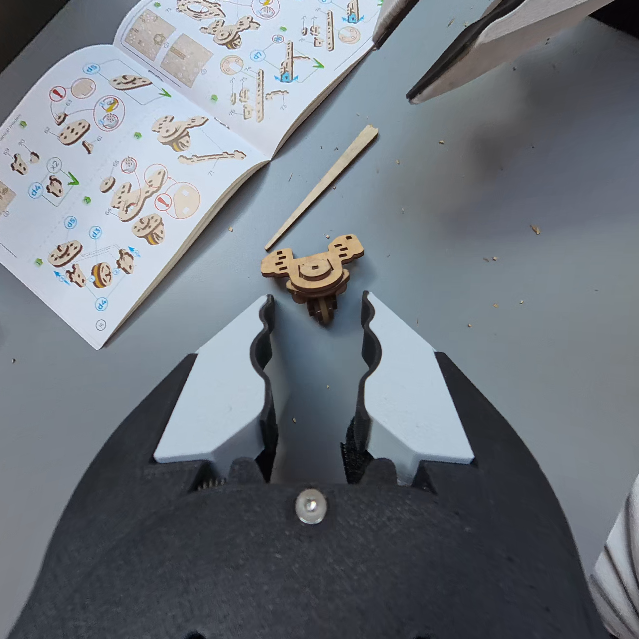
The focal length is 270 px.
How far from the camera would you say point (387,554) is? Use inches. Roughly 1.7 inches from the viewpoint.
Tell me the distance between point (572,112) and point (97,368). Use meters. Approximately 0.330 meters.
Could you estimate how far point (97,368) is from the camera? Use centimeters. That's 15.2 centimeters.
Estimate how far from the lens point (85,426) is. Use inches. Around 5.8 inches.
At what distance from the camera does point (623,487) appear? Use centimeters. Around 13.9 centimeters.
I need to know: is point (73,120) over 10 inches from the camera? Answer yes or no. no
